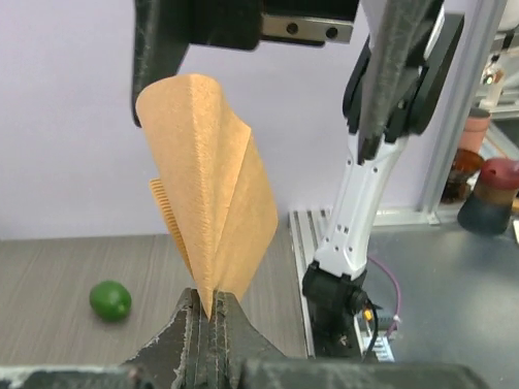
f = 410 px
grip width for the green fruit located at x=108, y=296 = 70 millimetres
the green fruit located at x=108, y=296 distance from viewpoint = 700 millimetres
